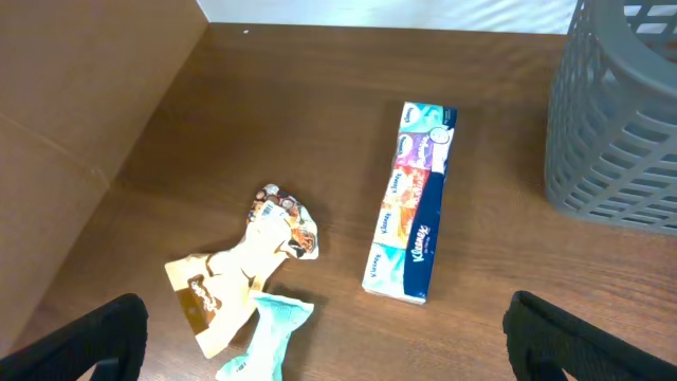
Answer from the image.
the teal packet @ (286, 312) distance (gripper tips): 34.8 cm
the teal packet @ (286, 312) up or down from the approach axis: down
